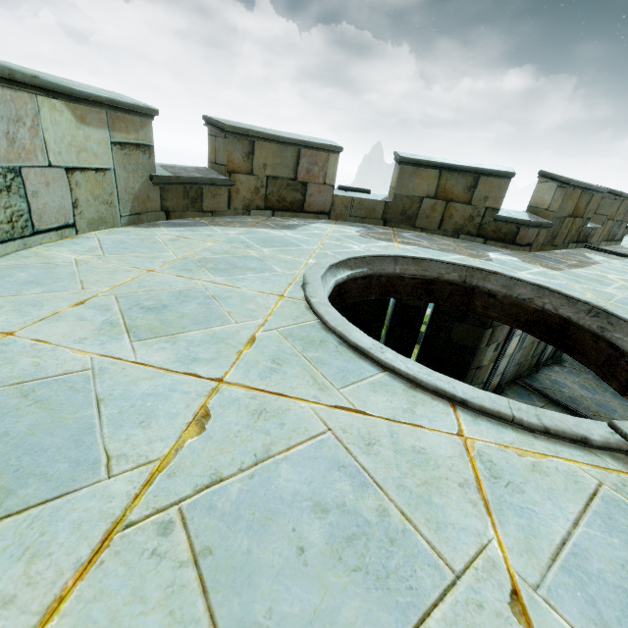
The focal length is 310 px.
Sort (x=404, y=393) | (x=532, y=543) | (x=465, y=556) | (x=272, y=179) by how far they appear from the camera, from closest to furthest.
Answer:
(x=465, y=556) < (x=532, y=543) < (x=404, y=393) < (x=272, y=179)

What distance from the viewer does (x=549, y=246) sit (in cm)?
705

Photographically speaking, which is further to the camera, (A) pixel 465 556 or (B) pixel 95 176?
(B) pixel 95 176

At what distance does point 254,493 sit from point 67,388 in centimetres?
102

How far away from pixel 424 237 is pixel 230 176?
3.94 metres

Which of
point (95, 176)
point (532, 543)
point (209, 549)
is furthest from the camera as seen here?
point (95, 176)

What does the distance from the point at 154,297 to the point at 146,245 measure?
144 cm

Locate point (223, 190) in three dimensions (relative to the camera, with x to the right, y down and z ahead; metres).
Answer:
(-1.57, -2.12, 5.42)

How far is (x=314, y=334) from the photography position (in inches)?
87.0

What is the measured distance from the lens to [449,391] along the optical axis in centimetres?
172

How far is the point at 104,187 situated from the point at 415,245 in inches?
184

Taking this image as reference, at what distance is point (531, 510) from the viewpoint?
1203 millimetres

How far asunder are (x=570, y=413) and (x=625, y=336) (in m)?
7.78

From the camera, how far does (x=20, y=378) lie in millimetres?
1459

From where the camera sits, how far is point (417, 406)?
5.45ft

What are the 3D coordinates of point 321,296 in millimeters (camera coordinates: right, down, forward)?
(63, -147, 2691)

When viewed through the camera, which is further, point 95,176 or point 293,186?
point 293,186

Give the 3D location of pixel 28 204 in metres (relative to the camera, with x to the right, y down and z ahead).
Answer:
(-2.61, -1.00, 2.87)

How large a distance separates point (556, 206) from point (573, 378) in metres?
7.63

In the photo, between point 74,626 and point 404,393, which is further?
point 404,393

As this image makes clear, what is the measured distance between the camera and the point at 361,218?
698 centimetres

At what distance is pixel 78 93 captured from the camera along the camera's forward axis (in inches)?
124

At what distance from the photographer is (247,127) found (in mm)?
5383
